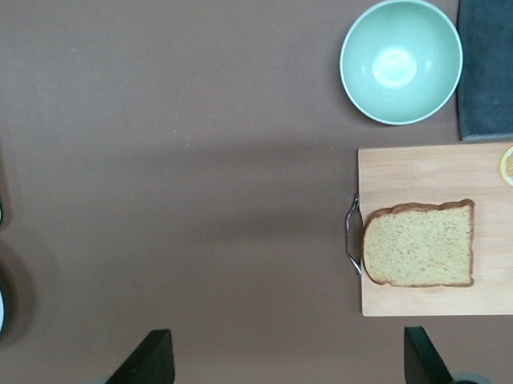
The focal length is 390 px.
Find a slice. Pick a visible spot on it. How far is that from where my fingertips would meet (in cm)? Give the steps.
Where the fingertips would meet: at (289, 333), depth: about 16.4 cm
Slice: at (418, 244), depth: about 51.3 cm
Ahead = object depth - fingertip depth = 51.3 - 16.4 = 34.9 cm
Right of the fingertips: about 14.5 cm
Down from the fingertips: about 1.1 cm
Total distance = sqrt(ahead^2 + right^2 + down^2) = sqrt(34.9^2 + 14.5^2 + 1.1^2) = 37.8 cm
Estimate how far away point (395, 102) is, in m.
0.47
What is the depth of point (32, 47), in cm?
50.5
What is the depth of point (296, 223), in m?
0.54
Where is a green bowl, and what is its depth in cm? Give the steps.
Position in the image: (401, 48)
Edges: (340, 61), (461, 61)
Size in pixels = 461 - 340 = 121 px
Real size: about 13.4 cm
Depth = focal length * real size / size in pixels = 390 * 13.4 / 121 = 43.2 cm
